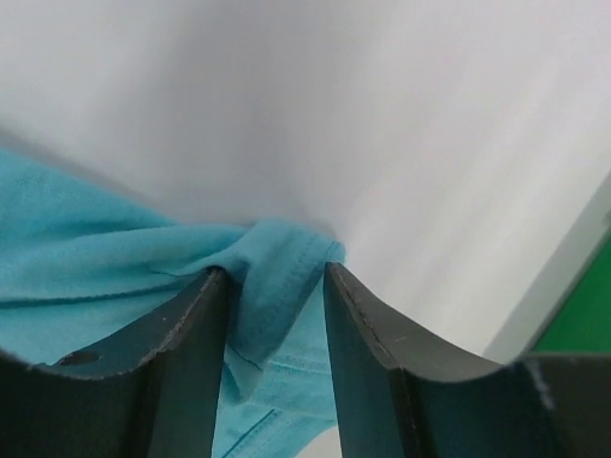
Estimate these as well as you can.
1. Does reaching the cloth at pixel (11,254) mean moving the hand left or right?
left
